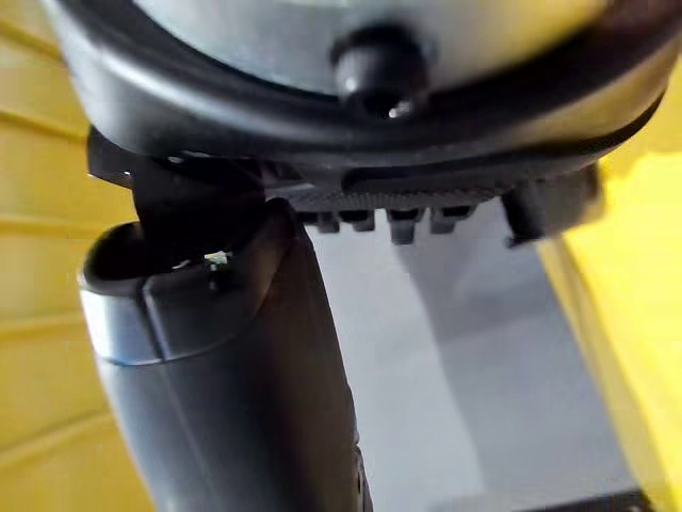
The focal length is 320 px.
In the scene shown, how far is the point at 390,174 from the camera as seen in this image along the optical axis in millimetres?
70

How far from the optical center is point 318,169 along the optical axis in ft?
0.216

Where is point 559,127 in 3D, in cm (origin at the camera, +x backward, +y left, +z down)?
(-5.6, -3.7, -2.3)

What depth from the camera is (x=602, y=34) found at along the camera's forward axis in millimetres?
49

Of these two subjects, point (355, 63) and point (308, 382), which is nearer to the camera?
point (355, 63)

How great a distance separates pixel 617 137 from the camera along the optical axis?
65 mm

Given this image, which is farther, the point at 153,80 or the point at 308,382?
the point at 308,382

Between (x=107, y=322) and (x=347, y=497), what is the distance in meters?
0.073

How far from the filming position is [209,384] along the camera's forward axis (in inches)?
2.37

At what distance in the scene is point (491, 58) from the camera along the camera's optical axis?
50 millimetres

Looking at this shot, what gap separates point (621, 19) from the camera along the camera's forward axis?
4.8 centimetres

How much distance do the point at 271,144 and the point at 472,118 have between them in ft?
0.114

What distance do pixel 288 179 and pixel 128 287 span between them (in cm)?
3.8

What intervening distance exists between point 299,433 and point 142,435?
0.101 feet

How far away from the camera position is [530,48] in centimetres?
4.9

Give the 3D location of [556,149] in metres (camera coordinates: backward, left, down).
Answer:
(-0.061, -0.040, -0.021)

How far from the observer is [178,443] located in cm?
6.3

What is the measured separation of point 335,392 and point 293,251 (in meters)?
0.038

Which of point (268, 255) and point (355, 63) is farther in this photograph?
point (268, 255)

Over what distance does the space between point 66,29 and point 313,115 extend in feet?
0.135

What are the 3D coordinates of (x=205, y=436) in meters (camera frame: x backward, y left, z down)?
(-0.063, 0.028, 0.034)
